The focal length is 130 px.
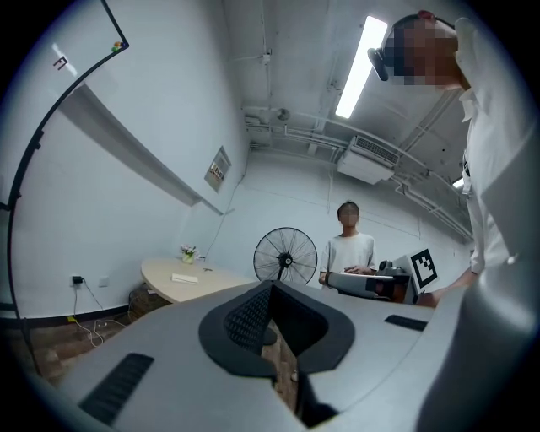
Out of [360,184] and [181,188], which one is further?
[360,184]

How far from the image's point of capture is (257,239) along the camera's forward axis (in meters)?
2.193

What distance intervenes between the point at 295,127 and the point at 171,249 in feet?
9.051

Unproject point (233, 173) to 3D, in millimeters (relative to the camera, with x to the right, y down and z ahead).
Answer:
(-684, -775, 2207)

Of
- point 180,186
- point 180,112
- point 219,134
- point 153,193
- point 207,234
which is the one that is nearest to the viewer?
point 180,112

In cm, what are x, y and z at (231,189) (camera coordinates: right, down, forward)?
(-73.4, -49.4, 229.8)

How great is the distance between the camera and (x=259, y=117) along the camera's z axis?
6.368ft

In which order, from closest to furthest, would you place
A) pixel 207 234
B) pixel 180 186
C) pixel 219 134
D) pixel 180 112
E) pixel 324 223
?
1. pixel 180 112
2. pixel 180 186
3. pixel 219 134
4. pixel 207 234
5. pixel 324 223

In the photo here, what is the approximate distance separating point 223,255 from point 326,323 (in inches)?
92.14

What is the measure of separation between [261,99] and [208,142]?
1.185m

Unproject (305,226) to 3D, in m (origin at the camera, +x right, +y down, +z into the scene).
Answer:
(0.609, 0.193, 2.225)

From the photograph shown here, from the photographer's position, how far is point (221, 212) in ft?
7.047

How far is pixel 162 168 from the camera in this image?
0.929m

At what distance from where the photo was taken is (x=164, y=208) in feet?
3.714

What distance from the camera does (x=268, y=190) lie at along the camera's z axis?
2.442 m

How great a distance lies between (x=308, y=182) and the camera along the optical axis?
245.8cm

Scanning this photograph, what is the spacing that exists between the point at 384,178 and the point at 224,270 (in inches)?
124.41

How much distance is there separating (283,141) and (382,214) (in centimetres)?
264.3

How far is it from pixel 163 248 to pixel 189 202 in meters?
0.655

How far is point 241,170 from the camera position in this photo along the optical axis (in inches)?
99.29

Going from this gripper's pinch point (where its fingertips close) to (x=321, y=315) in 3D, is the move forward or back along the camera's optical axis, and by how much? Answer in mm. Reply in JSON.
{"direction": "back", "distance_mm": 50}

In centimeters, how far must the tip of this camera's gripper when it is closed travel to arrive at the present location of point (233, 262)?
222.3

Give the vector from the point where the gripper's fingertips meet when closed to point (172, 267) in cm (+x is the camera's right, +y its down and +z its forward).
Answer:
(-76.0, 34.0, 68.5)

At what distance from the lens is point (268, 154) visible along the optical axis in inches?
105.51

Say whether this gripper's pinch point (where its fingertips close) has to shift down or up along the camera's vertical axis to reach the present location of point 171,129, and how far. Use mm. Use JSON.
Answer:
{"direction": "up", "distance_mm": 788}

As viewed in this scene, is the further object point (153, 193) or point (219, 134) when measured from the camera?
point (219, 134)

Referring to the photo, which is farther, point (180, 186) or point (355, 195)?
point (355, 195)
